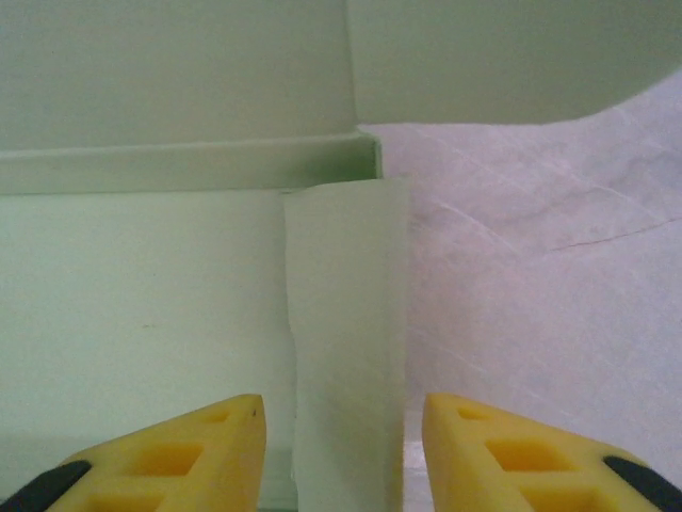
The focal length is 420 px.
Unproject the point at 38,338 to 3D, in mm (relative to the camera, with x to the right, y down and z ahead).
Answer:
(-94, 26, 131)

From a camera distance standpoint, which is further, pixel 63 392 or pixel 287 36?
pixel 63 392

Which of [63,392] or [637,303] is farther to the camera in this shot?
[63,392]

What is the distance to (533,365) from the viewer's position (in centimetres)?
11.7

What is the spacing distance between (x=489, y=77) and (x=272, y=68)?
0.058 m

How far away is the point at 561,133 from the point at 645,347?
63mm

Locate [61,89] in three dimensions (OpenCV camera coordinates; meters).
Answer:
(-0.079, -0.049, 0.119)

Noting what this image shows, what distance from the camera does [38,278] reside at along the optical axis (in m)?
0.128

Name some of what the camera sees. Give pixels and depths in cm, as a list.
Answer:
- box [137,299]: 12.6 cm

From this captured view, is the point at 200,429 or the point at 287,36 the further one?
the point at 287,36

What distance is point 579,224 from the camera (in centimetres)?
11.1

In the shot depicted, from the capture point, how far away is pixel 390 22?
0.343ft

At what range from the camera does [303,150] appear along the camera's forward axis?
0.115m

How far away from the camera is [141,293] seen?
126mm

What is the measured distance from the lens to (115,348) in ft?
0.423

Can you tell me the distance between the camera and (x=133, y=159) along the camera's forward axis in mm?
120

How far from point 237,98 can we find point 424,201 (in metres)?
0.059

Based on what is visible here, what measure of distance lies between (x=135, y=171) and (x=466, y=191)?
94 mm
